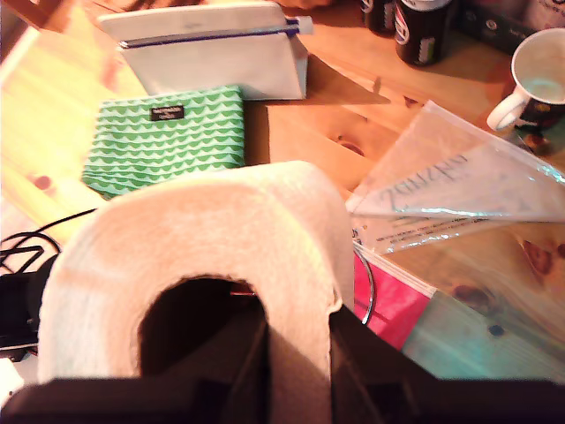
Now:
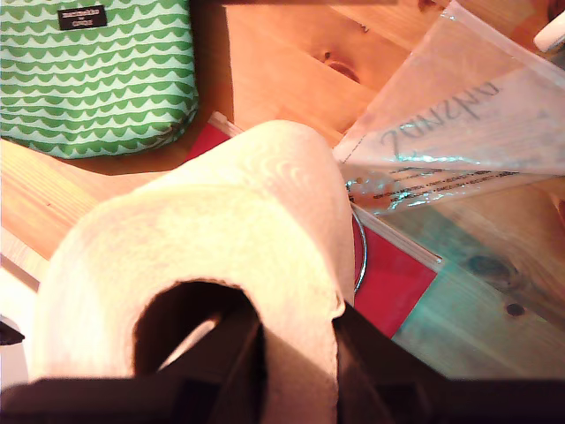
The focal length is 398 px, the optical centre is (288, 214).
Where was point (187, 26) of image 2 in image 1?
[241, 118]
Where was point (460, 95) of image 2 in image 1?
[438, 164]
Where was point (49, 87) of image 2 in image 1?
[137, 159]
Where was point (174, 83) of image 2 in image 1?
[229, 154]
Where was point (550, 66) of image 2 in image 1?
[505, 142]
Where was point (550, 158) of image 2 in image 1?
[512, 208]
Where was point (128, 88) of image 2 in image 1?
[196, 158]
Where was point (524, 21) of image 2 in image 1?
[483, 113]
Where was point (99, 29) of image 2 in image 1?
[178, 120]
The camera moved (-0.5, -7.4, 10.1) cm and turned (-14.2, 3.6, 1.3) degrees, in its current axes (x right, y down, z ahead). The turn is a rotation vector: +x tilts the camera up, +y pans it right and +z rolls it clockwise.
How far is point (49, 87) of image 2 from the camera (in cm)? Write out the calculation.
Same point in image 1: (137, 159)
Lens distortion: small
With the camera's turn undone = (137, 159) rotated by (14.2, -3.6, -1.3) degrees = (93, 54)
Shift in x = 93 − 49 = 44 px
Pixels from centre = 93 − 288 = -195 px
Depth = (focal length × move right − pixels from centre × move ahead) ÷ shift = (398 × (-0.5) − (-195) × 10.1) ÷ 44 = (-199 − (-1969.5)) ÷ 44 = 1770.5 ÷ 44 = 40.2 cm
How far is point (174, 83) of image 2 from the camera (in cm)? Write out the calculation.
Same point in image 1: (229, 154)
Lens distortion: small
With the camera's turn undone = (229, 154) rotated by (14.2, -3.6, -1.3) degrees = (195, 47)
Shift in y = 47 − 83 = -36 px
Pixels from centre = 47 − 214 = -167 px
Depth = (focal length × move down − pixels from centre × move ahead) ÷ shift = (398 × (-7.4) − (-167) × 10.1) ÷ (-36) = (-2945.2 − (-1686.7)) ÷ (-36) = -1258.5 ÷ (-36) = 35.0 cm
